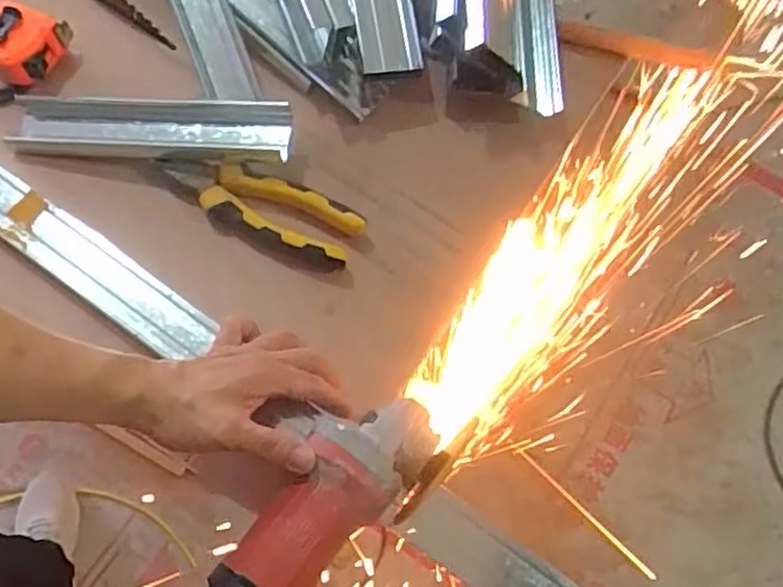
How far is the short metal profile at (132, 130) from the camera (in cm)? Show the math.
Opposite edges: (18, 126), (293, 132)
Physical size ≈ 23.6 cm
Size in pixels = √((293 − 18)² + (132 − 126)²) = 275 px
Focal length ≈ 700 px
Depth = focal length × physical size ÷ size in pixels = 700 × 23.6 ÷ 275 = 60.1 cm
